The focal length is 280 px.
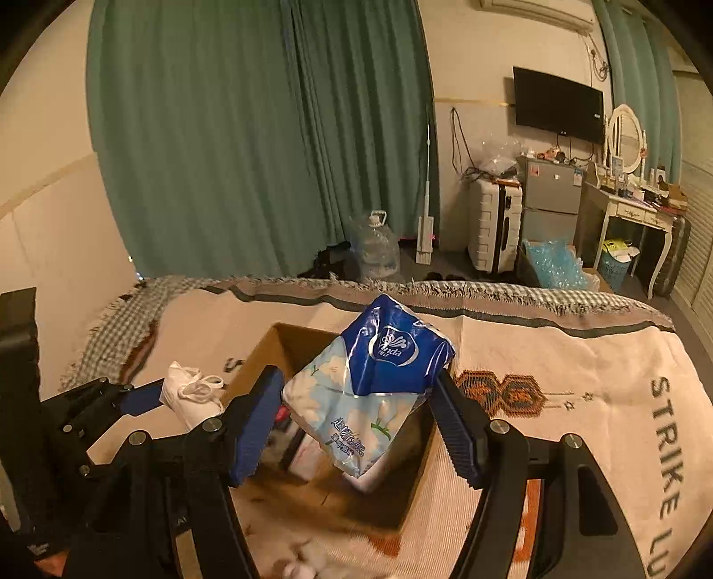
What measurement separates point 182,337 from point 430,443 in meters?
0.462

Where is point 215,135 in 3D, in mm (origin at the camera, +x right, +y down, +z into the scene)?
(-644, -750, 974)

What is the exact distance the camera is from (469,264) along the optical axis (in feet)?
5.970

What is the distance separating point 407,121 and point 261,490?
6.832 ft

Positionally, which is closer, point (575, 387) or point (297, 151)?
point (575, 387)

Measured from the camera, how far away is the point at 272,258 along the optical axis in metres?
1.553

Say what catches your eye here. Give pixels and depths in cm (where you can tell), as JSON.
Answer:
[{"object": "tissue pack", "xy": [370, 392], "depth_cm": 10.4}, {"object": "water jug", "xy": [377, 247]}, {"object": "white suitcase", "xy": [495, 227], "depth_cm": 144.3}, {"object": "cardboard box", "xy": [263, 356], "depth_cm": 32.0}]

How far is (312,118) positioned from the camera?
167.9 cm

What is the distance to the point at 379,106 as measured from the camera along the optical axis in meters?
1.581

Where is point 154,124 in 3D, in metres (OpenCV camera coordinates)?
(-0.756, -0.659, 0.664)

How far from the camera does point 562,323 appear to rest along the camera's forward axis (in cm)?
38.6

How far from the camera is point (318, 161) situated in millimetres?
1877

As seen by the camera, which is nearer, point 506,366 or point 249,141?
point 506,366

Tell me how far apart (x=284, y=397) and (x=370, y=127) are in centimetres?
206.4

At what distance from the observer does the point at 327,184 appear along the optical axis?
1987mm

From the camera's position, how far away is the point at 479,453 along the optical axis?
65 mm

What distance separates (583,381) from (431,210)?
1824mm
